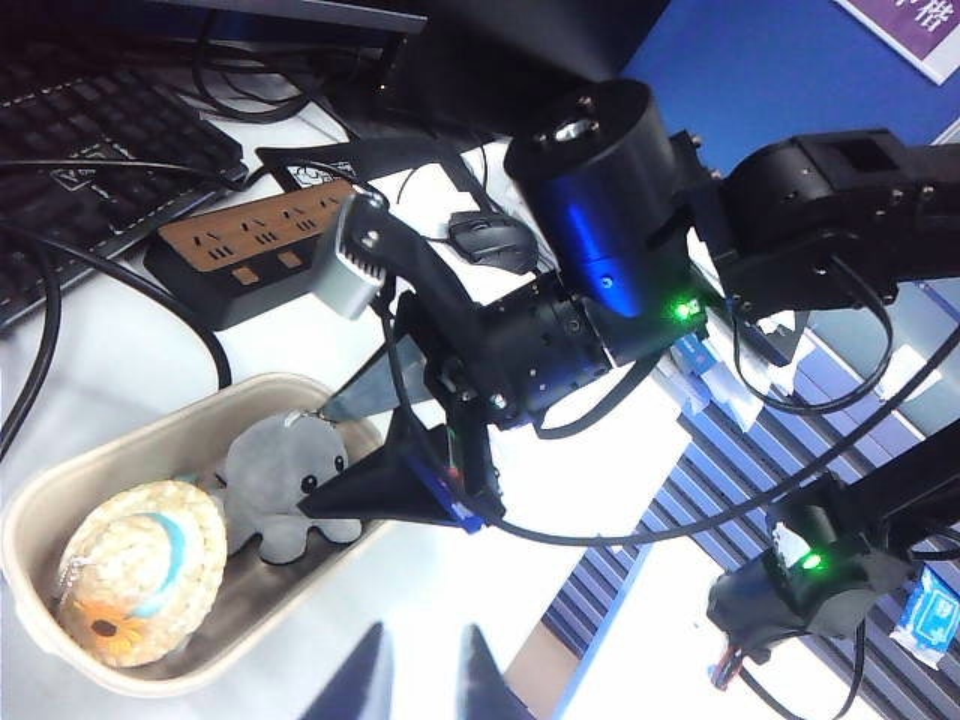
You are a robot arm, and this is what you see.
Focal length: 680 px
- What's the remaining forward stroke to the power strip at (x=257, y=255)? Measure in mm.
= 379
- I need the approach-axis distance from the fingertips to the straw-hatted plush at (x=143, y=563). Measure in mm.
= 133
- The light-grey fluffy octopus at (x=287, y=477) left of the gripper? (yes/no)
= yes
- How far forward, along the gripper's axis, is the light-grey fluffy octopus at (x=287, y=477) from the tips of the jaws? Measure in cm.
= 20
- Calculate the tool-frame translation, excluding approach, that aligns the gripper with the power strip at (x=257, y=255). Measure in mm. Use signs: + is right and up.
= -156, -84
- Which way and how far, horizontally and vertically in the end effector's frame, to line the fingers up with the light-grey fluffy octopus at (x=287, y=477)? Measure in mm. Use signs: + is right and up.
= -94, -134
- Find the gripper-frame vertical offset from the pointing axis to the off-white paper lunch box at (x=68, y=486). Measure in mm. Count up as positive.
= -109
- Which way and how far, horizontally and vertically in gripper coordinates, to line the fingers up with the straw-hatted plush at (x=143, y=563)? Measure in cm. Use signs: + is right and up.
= -13, -12
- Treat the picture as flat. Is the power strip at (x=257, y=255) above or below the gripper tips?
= above
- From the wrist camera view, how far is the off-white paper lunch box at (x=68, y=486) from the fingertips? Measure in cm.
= 26
